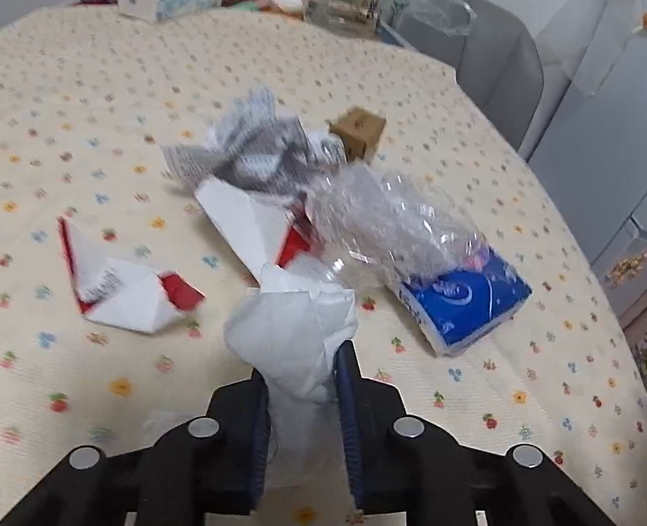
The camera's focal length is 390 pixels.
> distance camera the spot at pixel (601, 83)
858 millimetres.
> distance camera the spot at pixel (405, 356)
171 millimetres.
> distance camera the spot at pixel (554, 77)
1053 millimetres.
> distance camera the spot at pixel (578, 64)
972 millimetres.
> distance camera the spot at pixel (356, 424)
81 millimetres.
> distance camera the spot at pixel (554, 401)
174 millimetres.
